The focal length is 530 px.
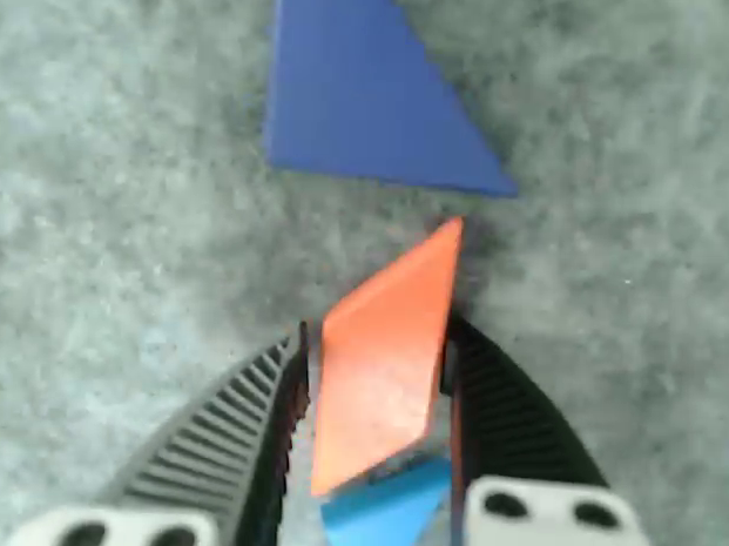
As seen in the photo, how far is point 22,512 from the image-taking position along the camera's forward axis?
13.8 centimetres

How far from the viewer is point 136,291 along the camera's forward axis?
0.374 feet

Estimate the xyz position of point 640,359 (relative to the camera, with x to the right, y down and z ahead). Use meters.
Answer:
(0.064, 0.020, 0.124)

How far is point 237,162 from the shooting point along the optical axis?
0.342 feet

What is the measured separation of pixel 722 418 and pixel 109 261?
14.8 cm

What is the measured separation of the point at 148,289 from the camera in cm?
11.4

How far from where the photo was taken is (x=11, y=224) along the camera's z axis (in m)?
0.108

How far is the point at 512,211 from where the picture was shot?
0.109 metres

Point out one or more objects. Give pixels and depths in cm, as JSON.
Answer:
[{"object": "dark blue triangle", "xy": [356, 94], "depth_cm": 9.1}]

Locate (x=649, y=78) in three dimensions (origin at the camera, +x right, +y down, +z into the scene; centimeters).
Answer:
(5.4, -3.7, 10.0)

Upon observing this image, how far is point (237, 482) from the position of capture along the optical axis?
0.264 ft

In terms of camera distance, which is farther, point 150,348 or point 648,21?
point 150,348

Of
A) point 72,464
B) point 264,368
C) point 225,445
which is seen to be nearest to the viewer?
point 225,445

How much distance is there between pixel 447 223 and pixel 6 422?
113 millimetres

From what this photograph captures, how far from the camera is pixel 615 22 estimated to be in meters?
0.096

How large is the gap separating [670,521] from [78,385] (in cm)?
15.6

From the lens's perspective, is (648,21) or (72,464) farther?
(72,464)

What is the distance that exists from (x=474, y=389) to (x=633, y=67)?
0.220 ft
